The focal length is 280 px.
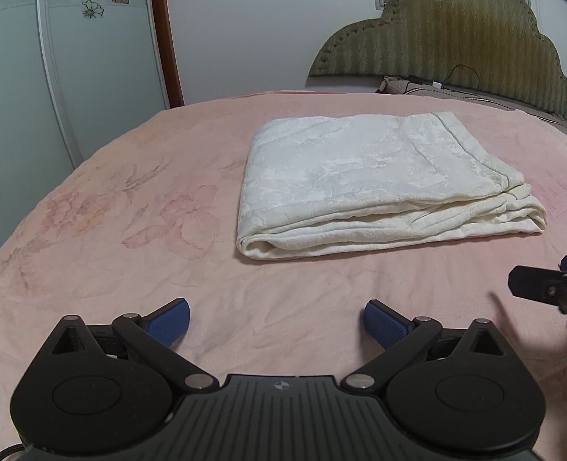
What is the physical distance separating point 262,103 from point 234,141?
23.4 centimetres

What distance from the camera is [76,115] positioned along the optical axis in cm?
68.9

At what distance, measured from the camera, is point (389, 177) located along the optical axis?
0.668 ft

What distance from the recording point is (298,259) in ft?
0.603

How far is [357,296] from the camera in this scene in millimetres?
156

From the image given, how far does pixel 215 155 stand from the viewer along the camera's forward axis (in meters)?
0.337

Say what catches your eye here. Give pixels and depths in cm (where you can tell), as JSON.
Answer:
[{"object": "frosted sliding door", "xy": [81, 71], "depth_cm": 66.9}, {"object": "cable", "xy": [478, 79]}, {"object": "pink bedspread", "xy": [137, 226], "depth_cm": 22.9}, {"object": "olive padded headboard", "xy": [450, 52], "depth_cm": 104.4}, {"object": "cream-white pants", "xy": [372, 181], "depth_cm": 19.6}]

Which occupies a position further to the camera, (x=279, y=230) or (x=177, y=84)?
(x=177, y=84)

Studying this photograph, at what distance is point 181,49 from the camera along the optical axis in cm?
122.2

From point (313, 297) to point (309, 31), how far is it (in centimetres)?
144.9

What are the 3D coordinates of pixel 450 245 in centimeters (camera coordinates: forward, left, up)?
(18.0, -12.5, -1.0)

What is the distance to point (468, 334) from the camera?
77 millimetres

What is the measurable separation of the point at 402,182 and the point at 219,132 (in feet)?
1.020

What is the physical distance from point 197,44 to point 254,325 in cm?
157.8

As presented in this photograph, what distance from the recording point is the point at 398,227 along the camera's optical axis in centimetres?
18.0

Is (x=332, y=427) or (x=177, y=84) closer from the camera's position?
(x=332, y=427)

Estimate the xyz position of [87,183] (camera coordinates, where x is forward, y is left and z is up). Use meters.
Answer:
(0.309, 0.271, 0.067)

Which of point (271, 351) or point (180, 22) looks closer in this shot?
point (271, 351)
